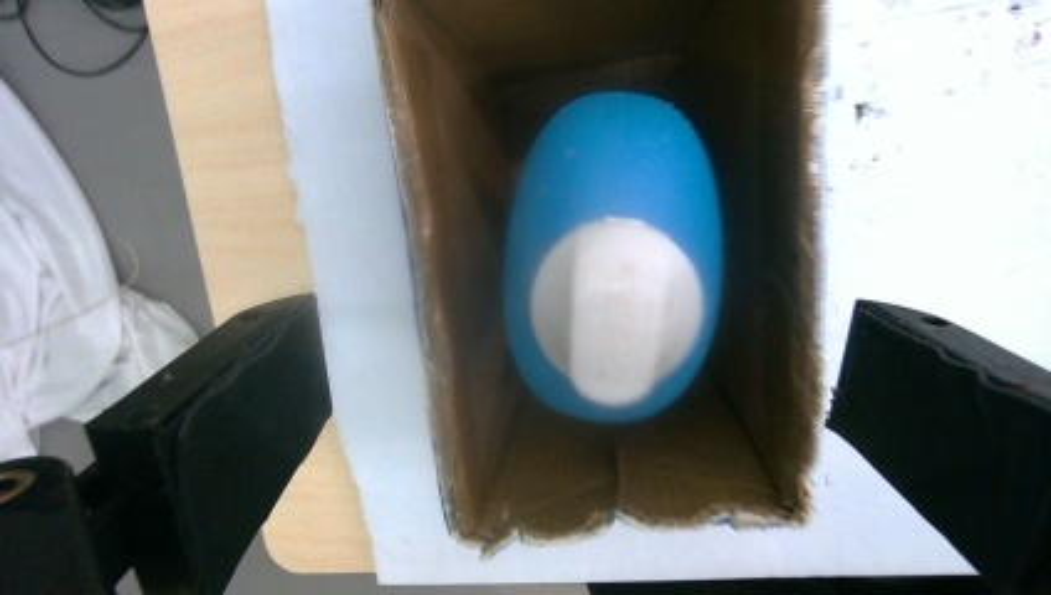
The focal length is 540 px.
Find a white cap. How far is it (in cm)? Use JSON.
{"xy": [615, 326], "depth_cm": 9.5}
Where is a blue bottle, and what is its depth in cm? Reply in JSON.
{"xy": [613, 187], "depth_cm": 11.1}
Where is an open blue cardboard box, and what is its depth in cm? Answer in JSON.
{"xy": [427, 308], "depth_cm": 13.8}
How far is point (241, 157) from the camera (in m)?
0.322
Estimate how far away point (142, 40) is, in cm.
96.8
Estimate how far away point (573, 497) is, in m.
0.155
